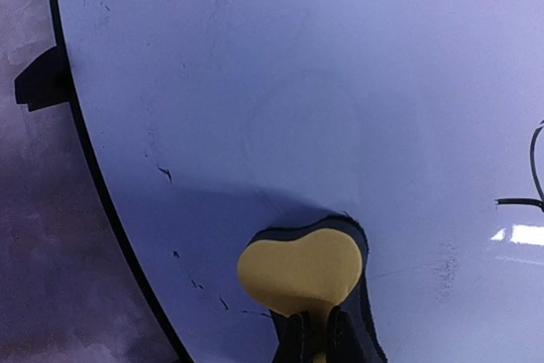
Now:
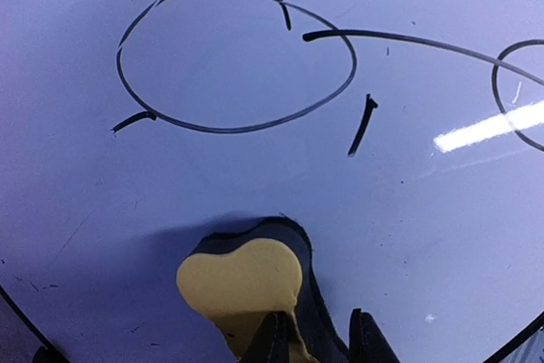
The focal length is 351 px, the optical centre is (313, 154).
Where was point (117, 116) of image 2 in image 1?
[503, 187]
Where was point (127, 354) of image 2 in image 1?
out of view
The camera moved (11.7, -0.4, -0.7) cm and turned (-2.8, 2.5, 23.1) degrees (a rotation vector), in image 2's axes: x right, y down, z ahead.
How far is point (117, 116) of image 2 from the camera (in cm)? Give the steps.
Match in image 1: (503, 187)
Lens distortion: too large to triangulate
Depth by eye ≈ 10.4 cm
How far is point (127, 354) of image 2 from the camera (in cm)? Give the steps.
Match in image 1: out of view, so can't triangulate
Depth by eye ≈ 12.4 cm
